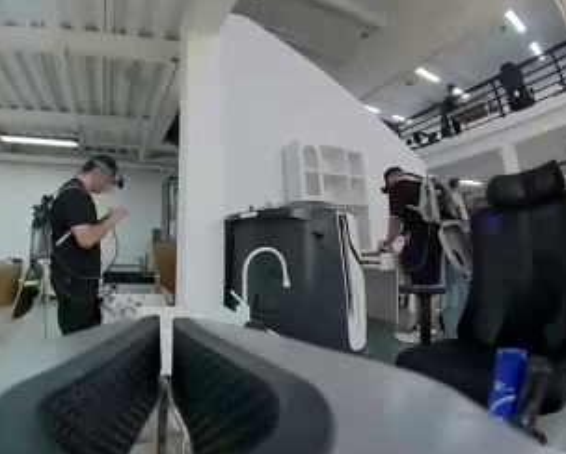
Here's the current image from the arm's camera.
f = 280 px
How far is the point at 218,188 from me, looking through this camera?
166.0 cm
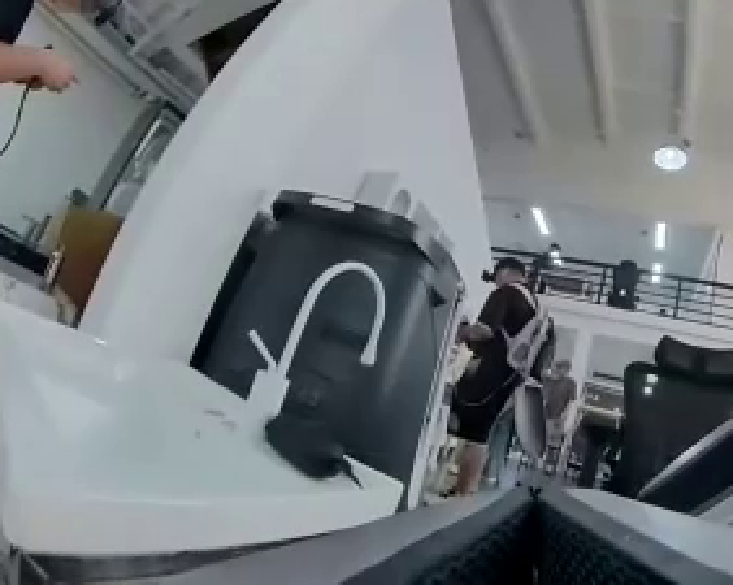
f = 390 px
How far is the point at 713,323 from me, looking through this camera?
438.2 cm
